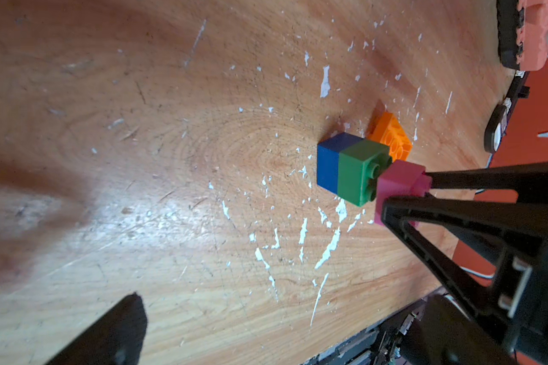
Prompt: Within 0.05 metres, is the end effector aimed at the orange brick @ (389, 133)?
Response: nope

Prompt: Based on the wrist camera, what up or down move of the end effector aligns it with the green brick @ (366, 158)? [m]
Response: 0.002 metres up

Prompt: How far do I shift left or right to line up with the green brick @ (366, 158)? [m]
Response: 0.053 metres right

